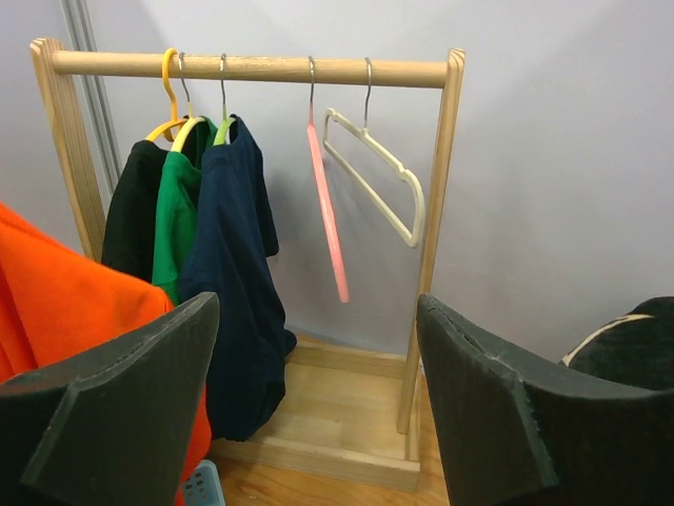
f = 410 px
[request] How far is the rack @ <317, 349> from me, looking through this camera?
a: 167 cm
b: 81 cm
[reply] b
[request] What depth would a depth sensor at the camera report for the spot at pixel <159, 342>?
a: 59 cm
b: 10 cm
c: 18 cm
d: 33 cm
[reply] b
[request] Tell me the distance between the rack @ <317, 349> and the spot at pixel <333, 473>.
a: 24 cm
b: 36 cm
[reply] a
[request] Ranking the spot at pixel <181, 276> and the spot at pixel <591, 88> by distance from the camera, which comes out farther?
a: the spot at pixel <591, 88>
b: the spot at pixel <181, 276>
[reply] a
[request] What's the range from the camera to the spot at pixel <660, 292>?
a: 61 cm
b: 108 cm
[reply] a
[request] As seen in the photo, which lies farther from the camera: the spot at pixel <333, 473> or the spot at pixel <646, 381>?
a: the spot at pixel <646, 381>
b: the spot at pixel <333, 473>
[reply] b
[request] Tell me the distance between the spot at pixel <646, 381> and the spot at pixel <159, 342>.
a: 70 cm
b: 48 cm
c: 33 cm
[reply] b
